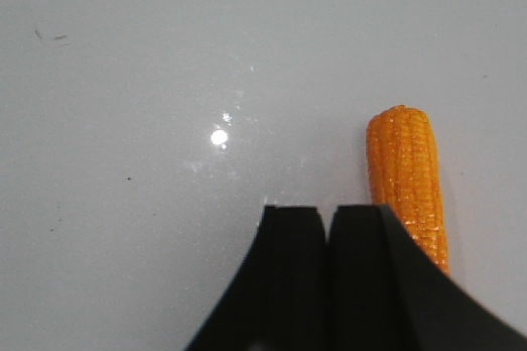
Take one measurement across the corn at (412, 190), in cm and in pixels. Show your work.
True span ≈ 4.0 cm
Edges: (371, 195), (440, 187)
Apparent span = √((440 - 371)² + (195 - 187)²) = 69 px
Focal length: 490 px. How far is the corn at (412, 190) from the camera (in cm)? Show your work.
Distance = focal length · true span / apparent span = 490 · 4.0 / 69 = 28.4 cm
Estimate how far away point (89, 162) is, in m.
0.357
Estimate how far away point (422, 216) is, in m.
0.282
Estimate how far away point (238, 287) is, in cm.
8.7
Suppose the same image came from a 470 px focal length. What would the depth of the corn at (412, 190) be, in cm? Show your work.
Distance = focal length · true span / apparent span = 470 · 4.0 / 69 = 27.2 cm
